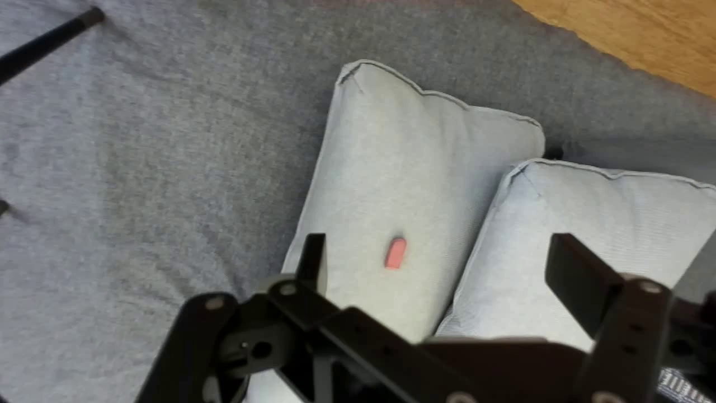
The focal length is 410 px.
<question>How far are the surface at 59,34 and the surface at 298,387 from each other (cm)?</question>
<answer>66.5 centimeters</answer>
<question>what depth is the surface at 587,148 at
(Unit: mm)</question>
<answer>735 millimeters</answer>
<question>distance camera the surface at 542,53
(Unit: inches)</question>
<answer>30.5 inches</answer>
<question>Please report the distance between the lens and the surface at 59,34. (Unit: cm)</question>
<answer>56.3 centimeters</answer>
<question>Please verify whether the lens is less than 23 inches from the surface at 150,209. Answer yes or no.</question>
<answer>no</answer>
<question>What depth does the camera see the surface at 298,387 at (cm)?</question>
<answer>10.8 centimeters</answer>
